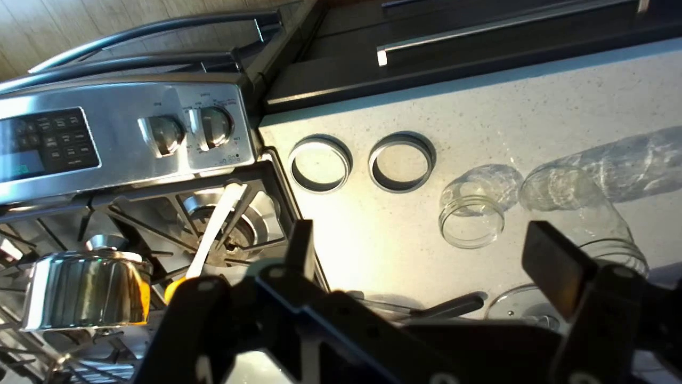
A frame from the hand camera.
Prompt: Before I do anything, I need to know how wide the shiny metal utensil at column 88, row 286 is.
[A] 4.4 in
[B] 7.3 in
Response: [A]

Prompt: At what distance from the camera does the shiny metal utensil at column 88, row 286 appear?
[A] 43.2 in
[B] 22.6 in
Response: [B]

